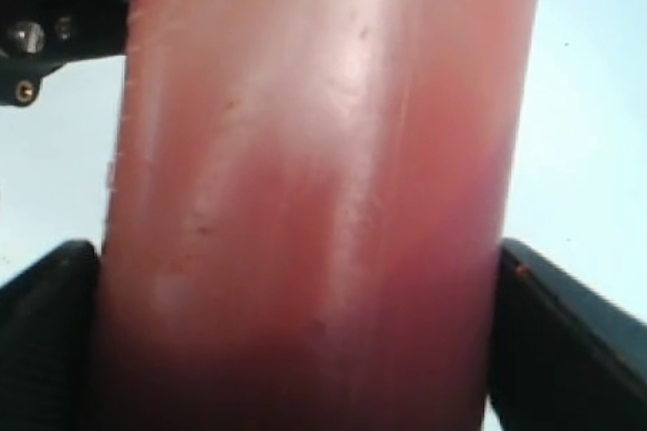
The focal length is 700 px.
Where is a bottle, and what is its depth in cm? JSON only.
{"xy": [323, 97], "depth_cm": 9.1}
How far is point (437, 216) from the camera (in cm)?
9.6
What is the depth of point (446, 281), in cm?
9.8
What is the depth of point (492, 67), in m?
0.099
